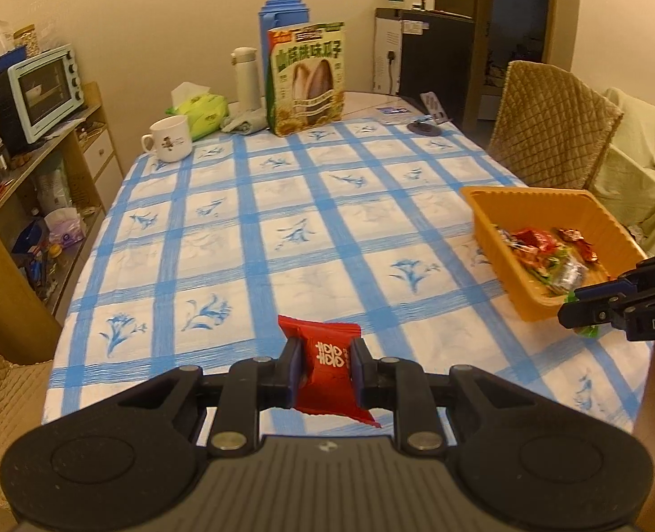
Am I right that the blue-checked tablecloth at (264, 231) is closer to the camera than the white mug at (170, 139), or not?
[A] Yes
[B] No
A
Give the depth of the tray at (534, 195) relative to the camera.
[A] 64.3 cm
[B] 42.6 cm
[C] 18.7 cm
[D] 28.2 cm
B
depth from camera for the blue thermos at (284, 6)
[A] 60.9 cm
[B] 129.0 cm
A
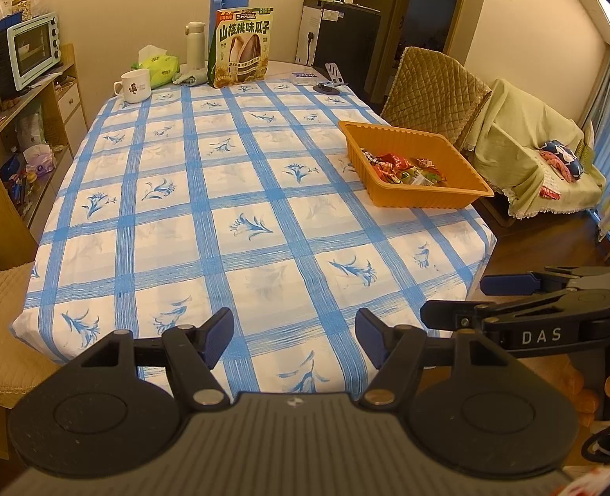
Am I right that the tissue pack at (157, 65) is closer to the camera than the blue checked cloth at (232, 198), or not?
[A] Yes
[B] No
B
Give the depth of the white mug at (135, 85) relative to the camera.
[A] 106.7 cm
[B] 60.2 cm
B
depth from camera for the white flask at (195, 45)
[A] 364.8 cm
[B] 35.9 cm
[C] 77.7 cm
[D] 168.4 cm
C
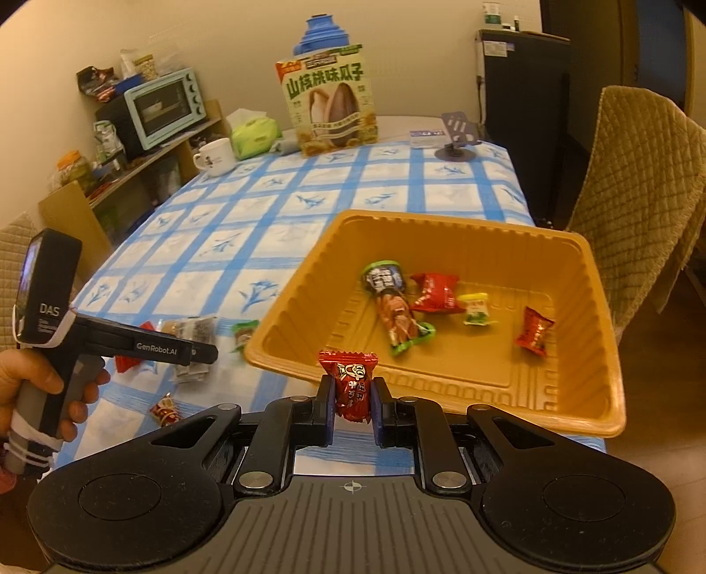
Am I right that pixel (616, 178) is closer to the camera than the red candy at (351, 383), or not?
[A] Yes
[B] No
B
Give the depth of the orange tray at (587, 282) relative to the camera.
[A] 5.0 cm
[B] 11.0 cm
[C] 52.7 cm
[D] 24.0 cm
D
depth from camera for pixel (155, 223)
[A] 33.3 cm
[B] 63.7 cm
B
